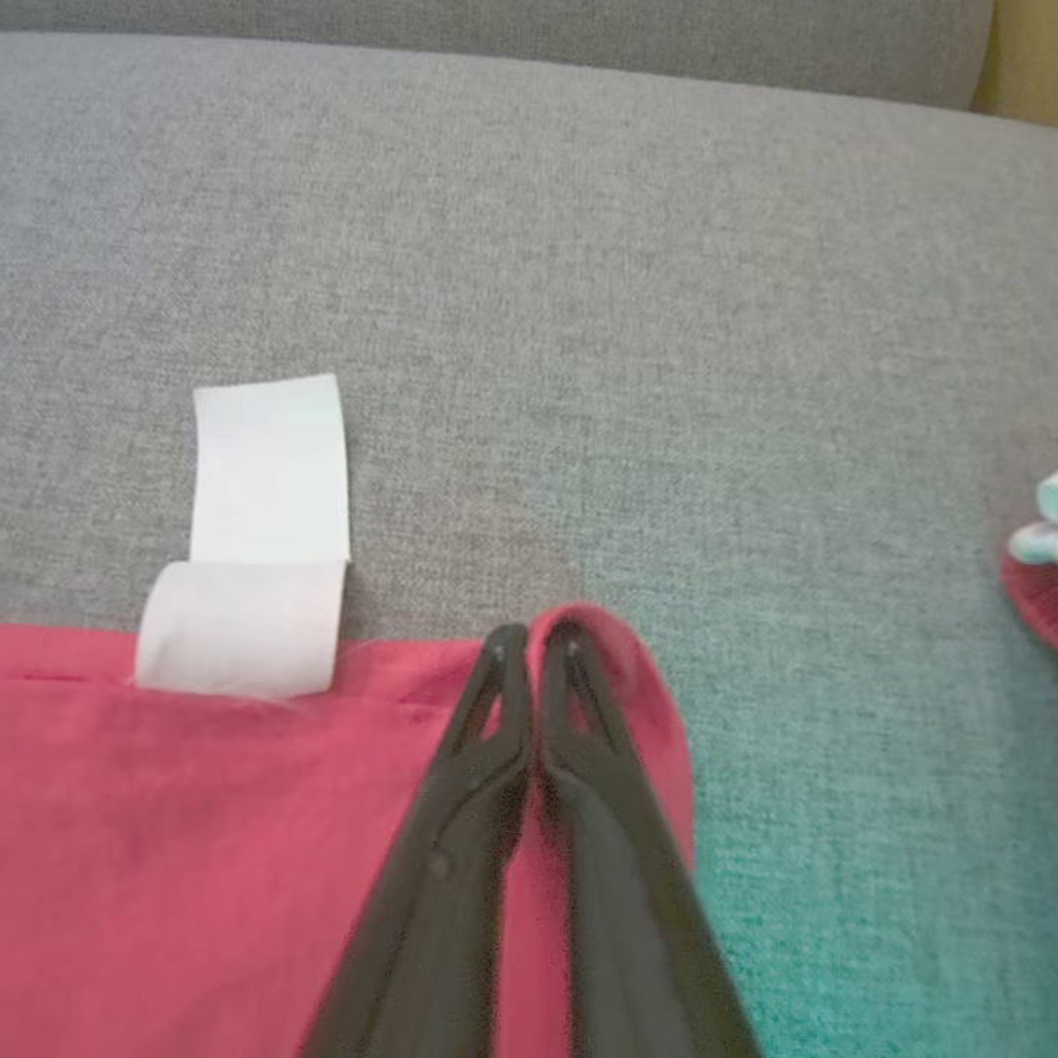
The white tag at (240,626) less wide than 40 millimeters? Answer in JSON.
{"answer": true}
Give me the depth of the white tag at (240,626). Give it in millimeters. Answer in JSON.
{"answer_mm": 106}
